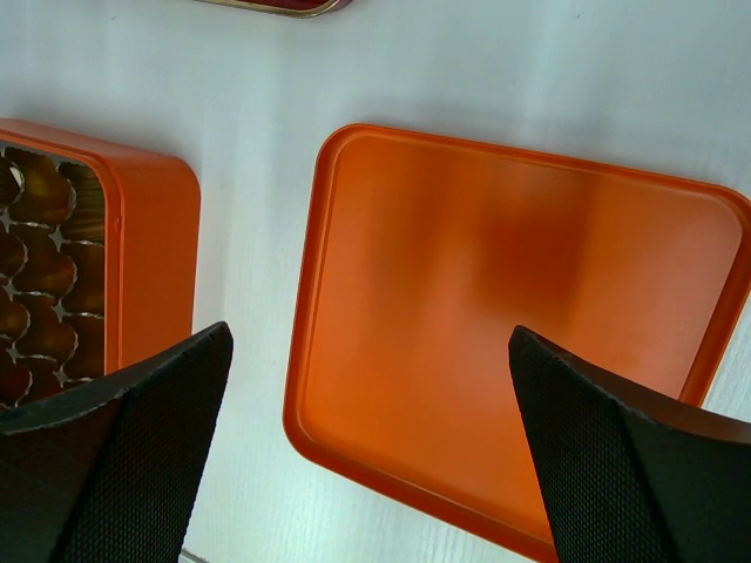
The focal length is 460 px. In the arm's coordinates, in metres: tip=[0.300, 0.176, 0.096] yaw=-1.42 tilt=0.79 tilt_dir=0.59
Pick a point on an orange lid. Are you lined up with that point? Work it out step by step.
Orange lid: pixel (447, 243)
Spot straight below the gripper: (436, 292)
Error right in the image: about 0.005 m
Error up in the image: about 0.025 m
Image right, in the arm's axes = (cos(yaw), sin(yaw)) = (cos(-1.42), sin(-1.42)) = (0.150, -0.989)
Image up, in the arm's axes = (-sin(yaw), cos(yaw)) = (0.989, 0.150)
Move = error right * image right + error up * image up = 0.005 * (0.150, -0.989) + 0.025 * (0.989, 0.150) = (0.025, -0.001) m
New position = tip + move = (0.300, 0.176) + (0.025, -0.001) = (0.325, 0.175) m
Length of the move = sqrt(0.025^2 + (-0.001)^2) = 0.025 m
Lined up (within 0.02 m)? 0.025 >= 0.02, so no
